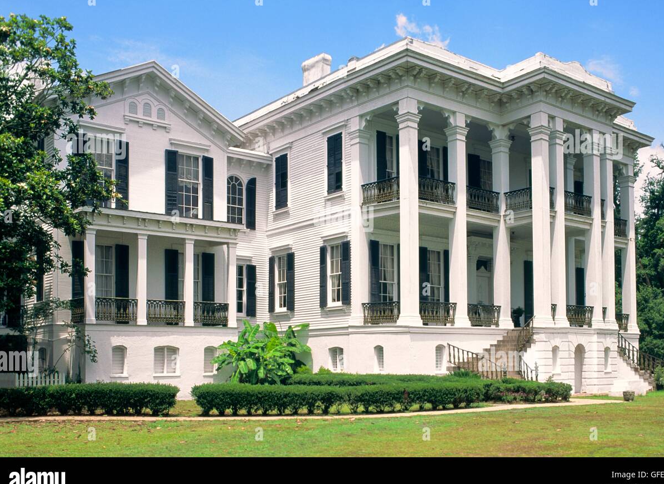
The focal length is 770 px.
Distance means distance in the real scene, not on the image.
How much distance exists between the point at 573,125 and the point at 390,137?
8025 millimetres

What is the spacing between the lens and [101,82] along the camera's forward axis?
23754 millimetres

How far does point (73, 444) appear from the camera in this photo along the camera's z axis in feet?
47.7

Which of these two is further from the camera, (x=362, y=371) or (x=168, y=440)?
(x=362, y=371)

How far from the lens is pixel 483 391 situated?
22556 mm

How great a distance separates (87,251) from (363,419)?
12.2 meters

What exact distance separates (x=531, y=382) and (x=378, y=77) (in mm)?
12383

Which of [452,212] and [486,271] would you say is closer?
[452,212]

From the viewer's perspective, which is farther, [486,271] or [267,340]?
[486,271]

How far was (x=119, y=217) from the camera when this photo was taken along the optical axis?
26.9 metres

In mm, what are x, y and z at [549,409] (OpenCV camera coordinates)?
(6128, 4706, 21547)

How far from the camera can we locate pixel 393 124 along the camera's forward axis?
31.1m

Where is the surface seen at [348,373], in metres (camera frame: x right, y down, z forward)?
(0.56, 4.52, 26.33)

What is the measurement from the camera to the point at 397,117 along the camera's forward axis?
28269mm

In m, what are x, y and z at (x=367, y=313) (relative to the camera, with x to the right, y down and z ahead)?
(1.32, 2.68, 28.92)

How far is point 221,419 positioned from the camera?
18.9 metres

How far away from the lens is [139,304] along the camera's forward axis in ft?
89.7

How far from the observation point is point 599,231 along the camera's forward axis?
33113 millimetres

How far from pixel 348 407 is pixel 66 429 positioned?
8042mm

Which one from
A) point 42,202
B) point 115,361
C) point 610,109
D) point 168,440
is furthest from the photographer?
point 610,109

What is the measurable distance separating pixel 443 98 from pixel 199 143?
9.70 metres

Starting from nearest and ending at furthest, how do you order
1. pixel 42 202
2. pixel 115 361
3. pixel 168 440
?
pixel 168 440 → pixel 42 202 → pixel 115 361
